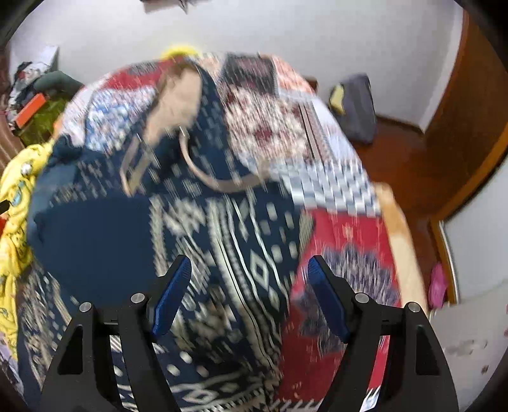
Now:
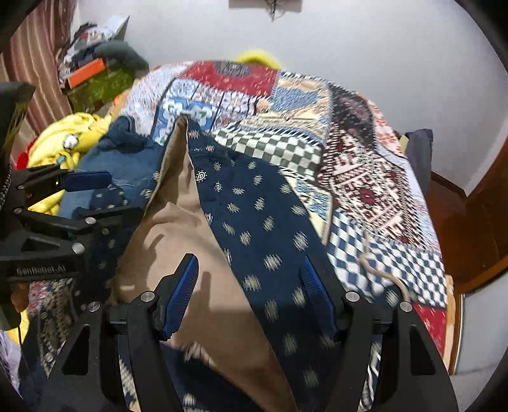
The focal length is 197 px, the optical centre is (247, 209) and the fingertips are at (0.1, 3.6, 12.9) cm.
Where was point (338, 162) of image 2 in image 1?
[232, 114]
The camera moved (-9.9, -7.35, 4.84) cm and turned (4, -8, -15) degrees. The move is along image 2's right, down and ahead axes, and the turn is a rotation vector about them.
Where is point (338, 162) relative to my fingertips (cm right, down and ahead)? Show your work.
Match in image 1: (232, 114)
Lens distortion: too large to triangulate
Estimated depth ≈ 31.2 cm
Right of the camera ≈ 16.0 cm
Down from the camera ≈ -8.3 cm
From the fingertips = (right, down, depth) − fingertips = (16.0, -8.3, 31.2) − (0.1, 3.6, 12.9) = (15.9, -11.9, 18.3) cm
Is that point where the fingertips would close? no
